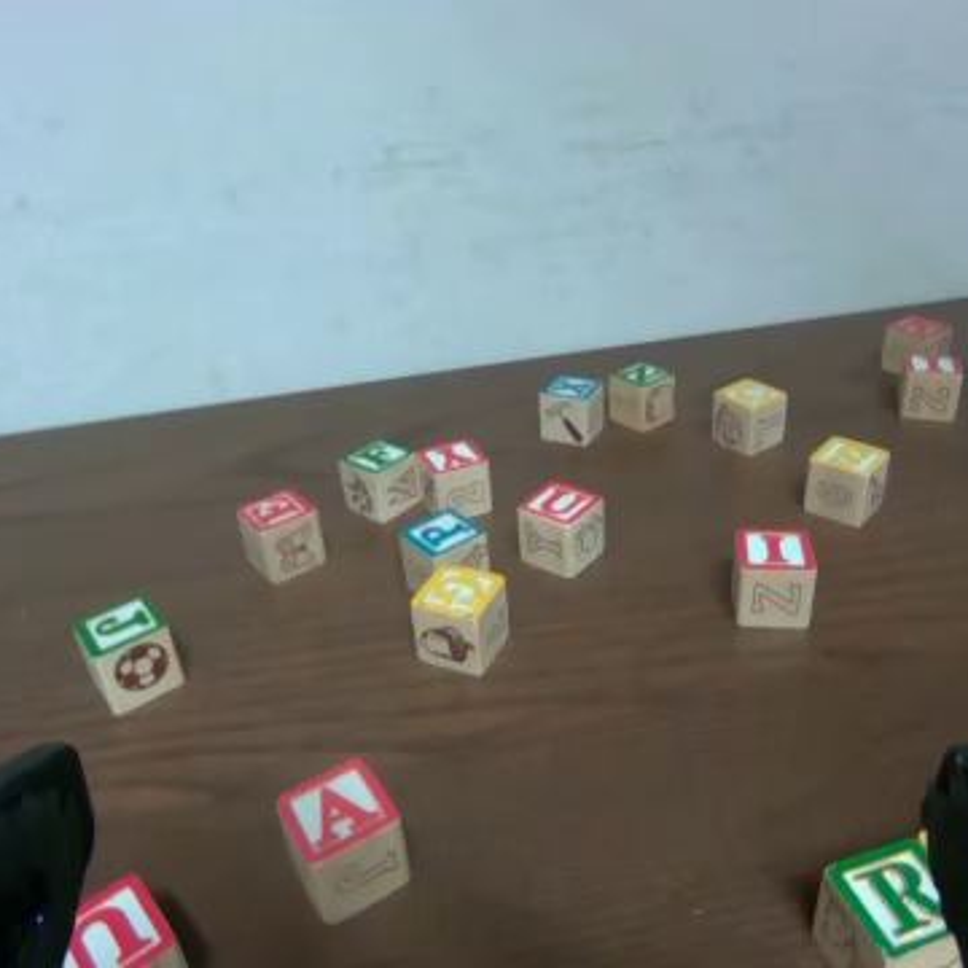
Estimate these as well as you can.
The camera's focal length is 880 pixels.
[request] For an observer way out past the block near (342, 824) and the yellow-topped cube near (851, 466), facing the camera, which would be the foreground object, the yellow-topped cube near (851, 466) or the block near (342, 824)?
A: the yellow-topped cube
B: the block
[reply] A: the yellow-topped cube
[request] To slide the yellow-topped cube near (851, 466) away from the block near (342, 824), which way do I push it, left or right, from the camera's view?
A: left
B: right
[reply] B: right
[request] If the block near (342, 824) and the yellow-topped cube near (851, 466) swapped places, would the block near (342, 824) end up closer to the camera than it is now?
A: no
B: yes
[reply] A: no
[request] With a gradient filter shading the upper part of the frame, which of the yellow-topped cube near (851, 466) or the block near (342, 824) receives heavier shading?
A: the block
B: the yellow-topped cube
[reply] B: the yellow-topped cube
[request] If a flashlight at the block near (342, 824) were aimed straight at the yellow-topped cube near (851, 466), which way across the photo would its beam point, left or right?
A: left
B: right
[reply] B: right
